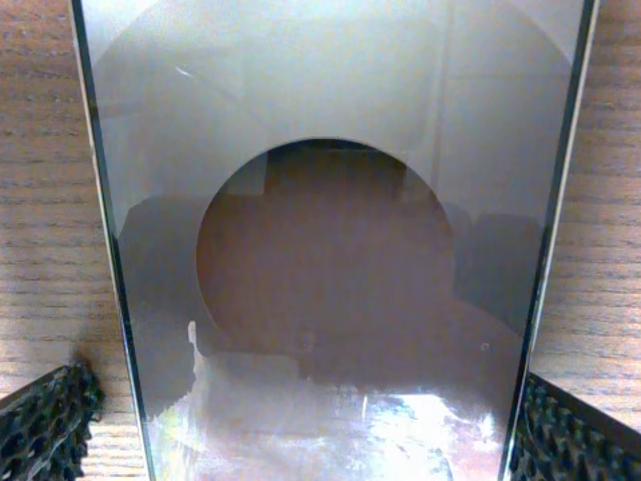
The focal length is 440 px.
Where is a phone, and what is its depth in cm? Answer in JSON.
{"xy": [331, 138], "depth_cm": 7.2}
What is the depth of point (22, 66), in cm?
7.6
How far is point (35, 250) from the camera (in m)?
0.087
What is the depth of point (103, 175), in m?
0.074
